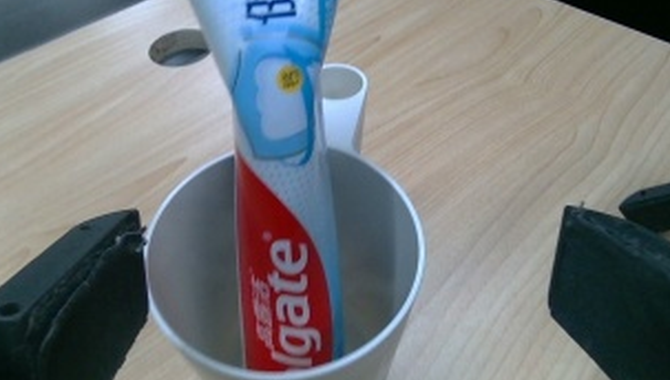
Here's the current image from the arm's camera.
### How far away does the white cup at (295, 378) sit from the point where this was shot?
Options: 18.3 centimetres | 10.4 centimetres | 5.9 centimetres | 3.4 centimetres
10.4 centimetres

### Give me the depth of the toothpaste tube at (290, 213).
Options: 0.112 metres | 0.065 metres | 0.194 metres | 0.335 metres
0.112 metres

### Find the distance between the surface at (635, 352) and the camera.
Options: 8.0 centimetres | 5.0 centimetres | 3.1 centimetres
8.0 centimetres

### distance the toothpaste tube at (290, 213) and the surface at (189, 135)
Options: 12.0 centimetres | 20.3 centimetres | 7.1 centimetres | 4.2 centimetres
20.3 centimetres

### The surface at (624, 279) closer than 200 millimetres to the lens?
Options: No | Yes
Yes

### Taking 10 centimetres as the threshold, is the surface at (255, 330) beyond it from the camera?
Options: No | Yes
Yes

